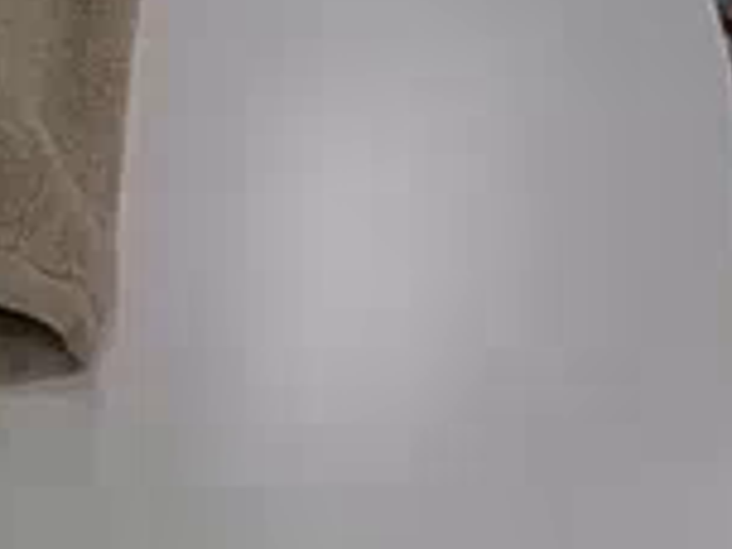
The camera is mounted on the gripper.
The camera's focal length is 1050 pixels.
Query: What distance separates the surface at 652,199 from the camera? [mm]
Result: 522 millimetres
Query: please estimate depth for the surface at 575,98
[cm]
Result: 51.8 centimetres
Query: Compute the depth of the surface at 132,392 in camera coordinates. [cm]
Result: 28.4 centimetres
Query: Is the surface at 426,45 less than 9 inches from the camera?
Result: No
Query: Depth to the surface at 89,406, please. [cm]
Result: 27.4 centimetres
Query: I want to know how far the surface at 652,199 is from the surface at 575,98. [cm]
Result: 6.2 centimetres
